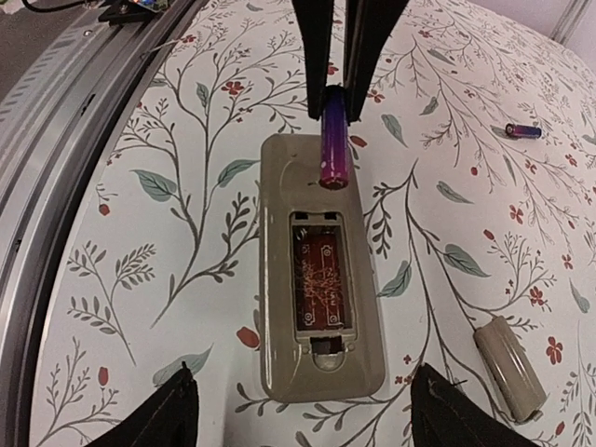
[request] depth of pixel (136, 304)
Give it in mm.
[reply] 130 mm.
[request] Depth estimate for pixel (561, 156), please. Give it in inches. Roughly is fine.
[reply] 9 in.
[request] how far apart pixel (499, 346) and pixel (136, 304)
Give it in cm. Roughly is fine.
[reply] 18 cm.
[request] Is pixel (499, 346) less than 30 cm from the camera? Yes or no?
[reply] Yes.
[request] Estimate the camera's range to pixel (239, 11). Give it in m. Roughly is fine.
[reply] 0.28 m.
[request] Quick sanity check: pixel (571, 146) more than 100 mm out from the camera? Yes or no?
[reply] Yes.
